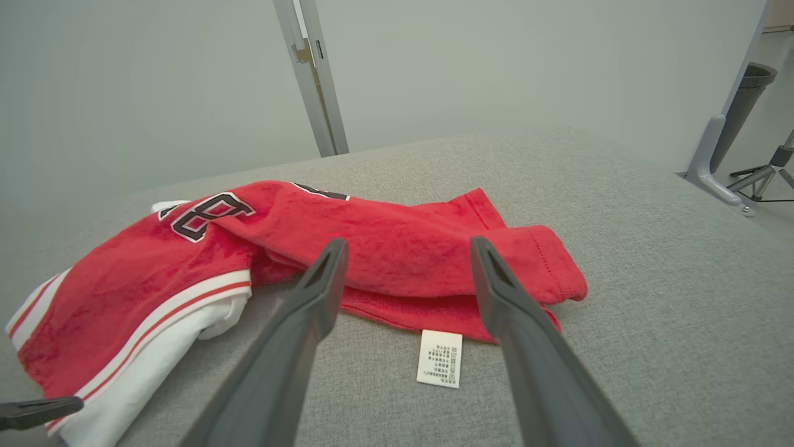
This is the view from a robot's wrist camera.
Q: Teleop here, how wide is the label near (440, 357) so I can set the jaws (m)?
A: 0.025 meters
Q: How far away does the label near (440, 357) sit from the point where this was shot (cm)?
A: 18.4 centimeters
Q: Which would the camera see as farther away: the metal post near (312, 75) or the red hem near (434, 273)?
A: the metal post
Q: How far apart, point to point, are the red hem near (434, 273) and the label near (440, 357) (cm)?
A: 5.1 centimeters
